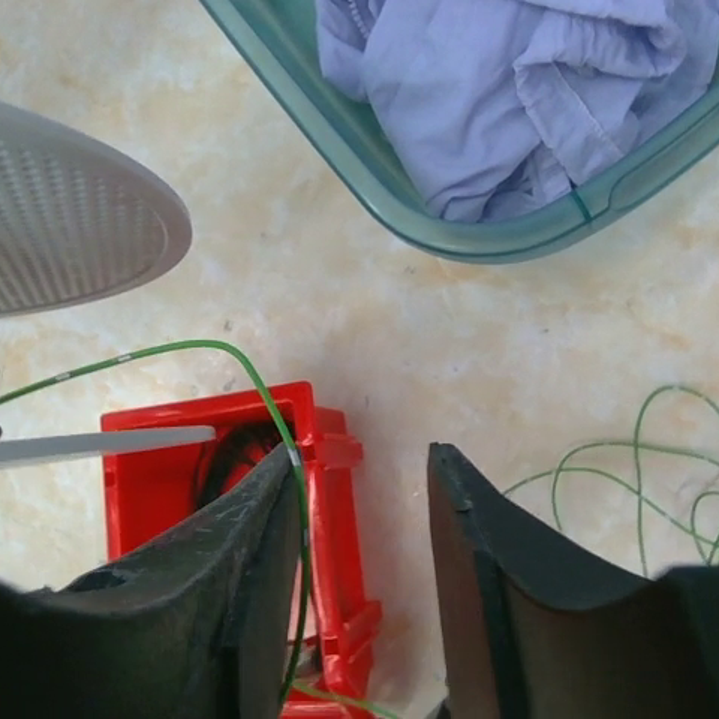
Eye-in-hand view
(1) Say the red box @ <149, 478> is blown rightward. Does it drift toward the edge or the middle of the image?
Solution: the middle
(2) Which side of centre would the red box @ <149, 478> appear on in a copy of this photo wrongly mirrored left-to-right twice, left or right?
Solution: left
